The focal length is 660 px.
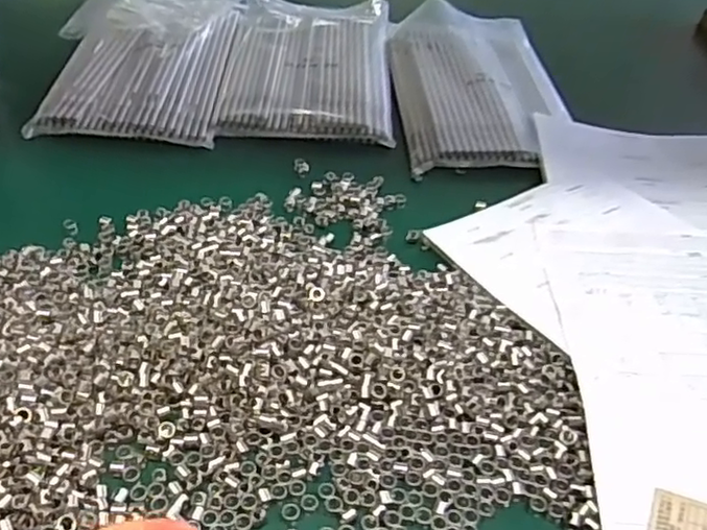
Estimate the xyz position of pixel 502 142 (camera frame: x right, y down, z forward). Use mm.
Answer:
(150, -122, 686)

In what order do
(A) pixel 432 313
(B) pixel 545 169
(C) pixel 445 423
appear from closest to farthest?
1. (C) pixel 445 423
2. (A) pixel 432 313
3. (B) pixel 545 169

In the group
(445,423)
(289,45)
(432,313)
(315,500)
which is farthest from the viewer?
(289,45)

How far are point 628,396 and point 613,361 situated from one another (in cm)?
3.2

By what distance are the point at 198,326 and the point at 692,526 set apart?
33.6 centimetres

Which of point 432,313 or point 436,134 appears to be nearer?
point 432,313

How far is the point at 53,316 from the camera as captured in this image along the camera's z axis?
464 mm

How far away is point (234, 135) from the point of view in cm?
68.7

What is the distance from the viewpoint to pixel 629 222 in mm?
591

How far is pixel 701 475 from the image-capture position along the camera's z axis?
400mm

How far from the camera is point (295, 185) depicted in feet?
2.06

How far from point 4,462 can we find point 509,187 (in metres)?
0.49

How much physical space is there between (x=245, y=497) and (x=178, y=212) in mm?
289

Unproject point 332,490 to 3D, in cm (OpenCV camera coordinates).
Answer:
(-1.3, 13.7, 38.6)

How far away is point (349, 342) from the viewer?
0.45 m

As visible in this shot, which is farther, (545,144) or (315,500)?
(545,144)

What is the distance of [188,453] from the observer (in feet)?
1.31

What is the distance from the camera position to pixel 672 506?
382 millimetres

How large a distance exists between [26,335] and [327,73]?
1.525 ft

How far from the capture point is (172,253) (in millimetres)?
541

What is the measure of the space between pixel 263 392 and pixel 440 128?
0.38m

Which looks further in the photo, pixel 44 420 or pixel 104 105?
pixel 104 105

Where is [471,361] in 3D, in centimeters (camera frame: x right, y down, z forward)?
(8.2, 6.8, 45.6)
